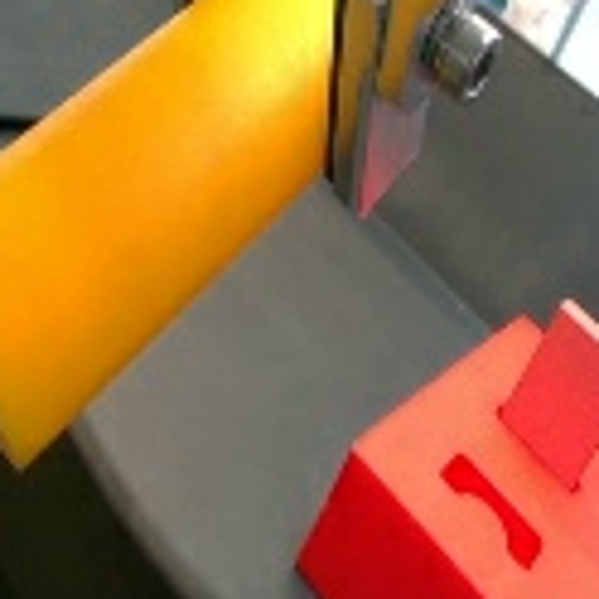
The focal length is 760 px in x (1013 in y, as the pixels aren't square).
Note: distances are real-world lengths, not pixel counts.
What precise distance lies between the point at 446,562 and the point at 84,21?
33.1cm

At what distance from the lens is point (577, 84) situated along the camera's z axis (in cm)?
55.6

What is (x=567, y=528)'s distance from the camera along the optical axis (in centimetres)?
32.8

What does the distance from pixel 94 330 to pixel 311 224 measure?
43.6 cm

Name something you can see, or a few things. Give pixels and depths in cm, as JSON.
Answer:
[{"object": "peg", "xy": [128, 234], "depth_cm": 11.0}]

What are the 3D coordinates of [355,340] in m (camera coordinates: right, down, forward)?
(0.033, 0.018, 0.461)

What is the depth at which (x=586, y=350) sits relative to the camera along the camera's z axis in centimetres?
34.0

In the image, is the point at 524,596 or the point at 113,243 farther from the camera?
the point at 524,596

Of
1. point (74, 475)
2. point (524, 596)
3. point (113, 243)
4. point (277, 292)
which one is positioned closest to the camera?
point (113, 243)

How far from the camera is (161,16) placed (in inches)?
20.54

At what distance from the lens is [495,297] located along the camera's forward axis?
57.4cm

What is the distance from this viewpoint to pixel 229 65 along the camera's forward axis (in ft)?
0.396

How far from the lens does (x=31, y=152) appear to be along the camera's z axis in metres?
0.110

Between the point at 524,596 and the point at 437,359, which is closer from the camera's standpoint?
the point at 524,596

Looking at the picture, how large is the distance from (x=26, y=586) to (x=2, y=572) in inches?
0.46

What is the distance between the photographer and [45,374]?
0.348 ft

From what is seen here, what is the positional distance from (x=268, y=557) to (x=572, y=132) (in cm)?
36.9

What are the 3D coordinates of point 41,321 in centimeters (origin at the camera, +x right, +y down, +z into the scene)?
(-3.6, 0.2, 10.4)
